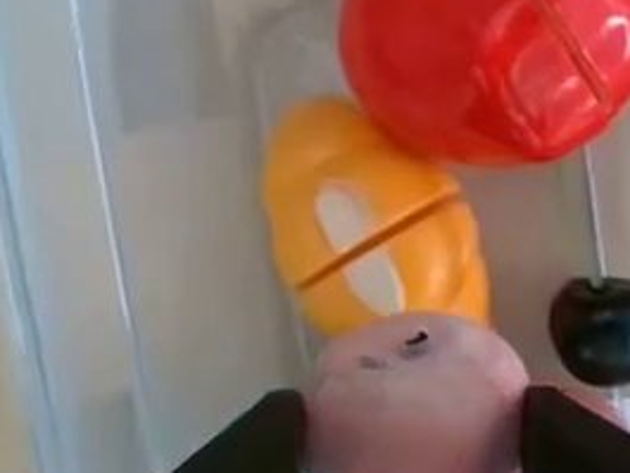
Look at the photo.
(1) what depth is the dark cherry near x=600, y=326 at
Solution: 17 cm.
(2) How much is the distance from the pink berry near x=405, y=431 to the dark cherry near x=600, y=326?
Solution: 9 cm.
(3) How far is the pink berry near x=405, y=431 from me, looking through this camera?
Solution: 10 cm.
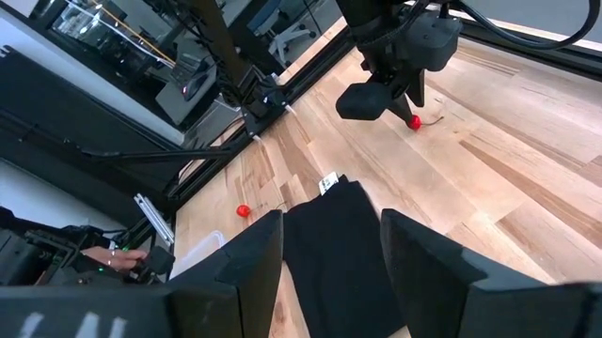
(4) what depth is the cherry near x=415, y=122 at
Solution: 45 cm.
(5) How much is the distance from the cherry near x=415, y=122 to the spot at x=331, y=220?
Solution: 19 cm.
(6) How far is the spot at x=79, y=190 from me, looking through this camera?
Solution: 281 cm.
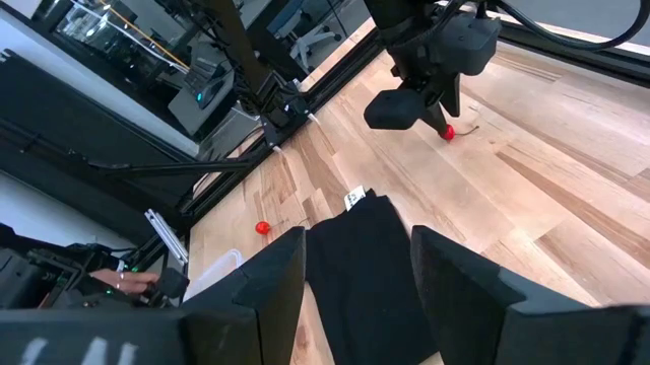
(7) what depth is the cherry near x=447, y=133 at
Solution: 45 cm.
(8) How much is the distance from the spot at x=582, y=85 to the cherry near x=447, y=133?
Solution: 16 cm.
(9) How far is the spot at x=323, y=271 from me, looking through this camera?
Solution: 45 cm.
